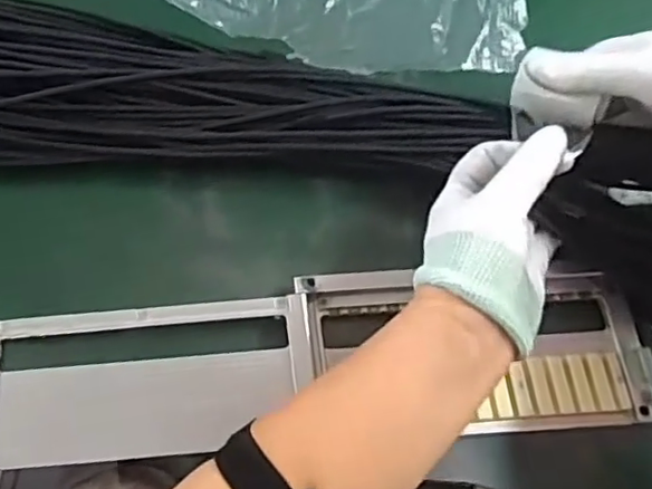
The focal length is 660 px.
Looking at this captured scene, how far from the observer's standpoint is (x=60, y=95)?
42.8cm

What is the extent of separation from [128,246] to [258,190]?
0.09 m

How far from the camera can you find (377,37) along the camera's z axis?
503mm

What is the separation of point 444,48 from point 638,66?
0.474 ft

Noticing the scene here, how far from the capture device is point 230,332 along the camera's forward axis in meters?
0.40

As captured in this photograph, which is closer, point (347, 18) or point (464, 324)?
point (464, 324)

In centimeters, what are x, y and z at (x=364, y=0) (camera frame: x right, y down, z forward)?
(2.6, -18.4, 50.9)

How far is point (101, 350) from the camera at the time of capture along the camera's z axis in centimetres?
38.9

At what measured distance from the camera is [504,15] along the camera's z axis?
508 mm

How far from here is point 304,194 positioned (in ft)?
1.44

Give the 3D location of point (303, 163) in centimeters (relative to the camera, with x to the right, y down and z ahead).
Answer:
(-1.8, -5.4, 44.1)

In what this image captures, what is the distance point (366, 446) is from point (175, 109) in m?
0.26

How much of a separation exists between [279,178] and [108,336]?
0.15 m

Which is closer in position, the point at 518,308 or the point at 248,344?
the point at 518,308

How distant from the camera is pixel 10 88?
0.42 meters

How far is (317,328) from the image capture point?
403 mm

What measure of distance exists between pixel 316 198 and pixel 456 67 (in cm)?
15.1

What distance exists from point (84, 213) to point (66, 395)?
0.12m

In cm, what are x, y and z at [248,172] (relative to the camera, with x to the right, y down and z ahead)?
(-5.4, -4.8, 43.8)

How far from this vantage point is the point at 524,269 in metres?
0.35

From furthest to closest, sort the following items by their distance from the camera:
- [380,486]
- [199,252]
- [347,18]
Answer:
[347,18], [199,252], [380,486]

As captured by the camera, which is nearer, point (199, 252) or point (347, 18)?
point (199, 252)

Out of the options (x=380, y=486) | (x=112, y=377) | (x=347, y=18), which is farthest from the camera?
(x=347, y=18)
